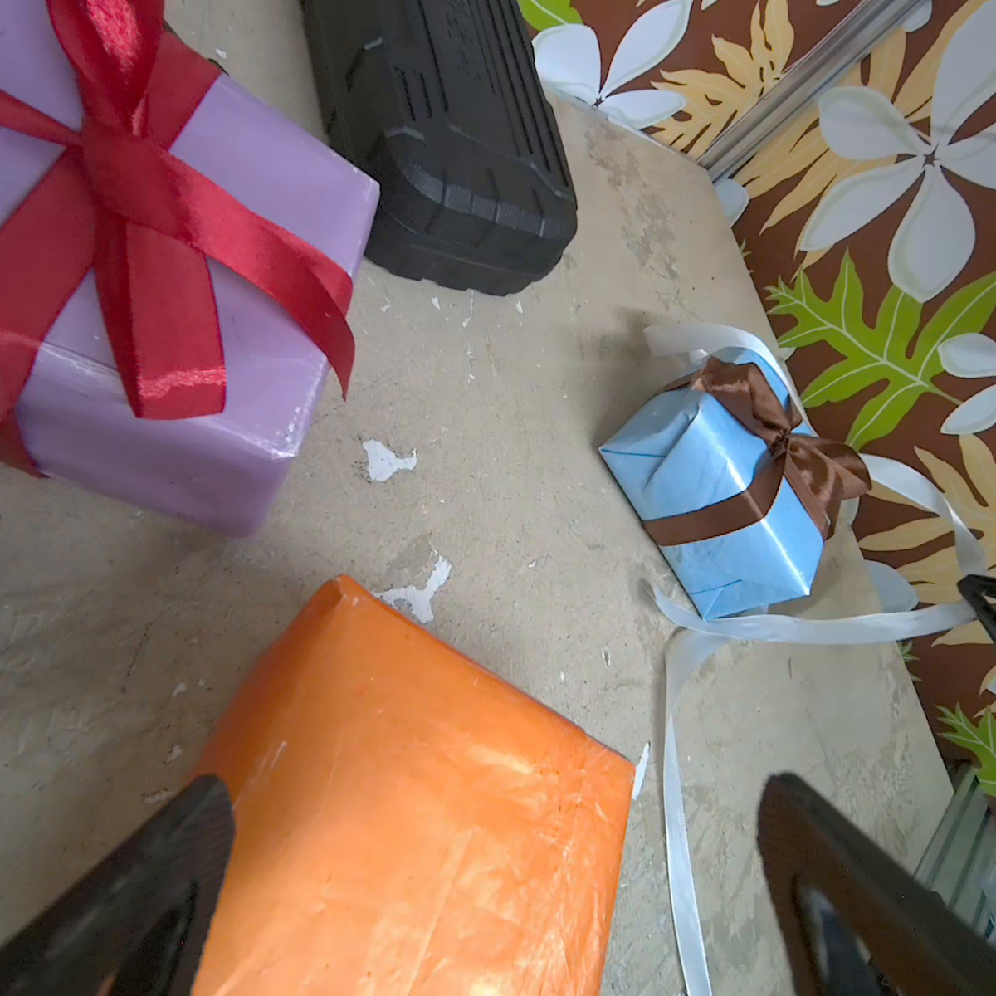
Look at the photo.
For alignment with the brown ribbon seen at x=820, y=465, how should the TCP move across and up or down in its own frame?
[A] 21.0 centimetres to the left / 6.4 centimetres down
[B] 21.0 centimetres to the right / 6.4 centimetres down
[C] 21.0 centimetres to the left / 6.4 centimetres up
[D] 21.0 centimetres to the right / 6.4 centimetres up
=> [B]
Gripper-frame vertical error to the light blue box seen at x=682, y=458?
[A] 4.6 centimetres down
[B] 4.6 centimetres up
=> [A]
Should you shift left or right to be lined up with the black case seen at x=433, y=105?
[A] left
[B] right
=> [A]
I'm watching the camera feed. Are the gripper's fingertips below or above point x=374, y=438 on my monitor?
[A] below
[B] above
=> [A]
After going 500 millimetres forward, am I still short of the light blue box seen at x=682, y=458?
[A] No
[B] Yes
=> [A]
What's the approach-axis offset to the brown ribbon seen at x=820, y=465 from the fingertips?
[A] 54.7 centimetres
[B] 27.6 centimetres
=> [B]
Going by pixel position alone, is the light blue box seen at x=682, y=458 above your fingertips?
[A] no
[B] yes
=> [B]
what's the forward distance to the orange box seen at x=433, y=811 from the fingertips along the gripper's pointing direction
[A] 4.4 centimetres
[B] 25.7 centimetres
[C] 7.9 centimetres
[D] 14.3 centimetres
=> [A]
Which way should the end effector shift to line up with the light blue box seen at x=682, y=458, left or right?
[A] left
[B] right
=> [B]
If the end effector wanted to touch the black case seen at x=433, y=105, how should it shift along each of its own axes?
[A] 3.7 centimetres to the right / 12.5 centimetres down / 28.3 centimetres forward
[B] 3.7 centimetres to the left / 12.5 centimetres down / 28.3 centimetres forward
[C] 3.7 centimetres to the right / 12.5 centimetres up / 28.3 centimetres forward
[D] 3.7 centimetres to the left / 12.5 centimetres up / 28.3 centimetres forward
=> [D]
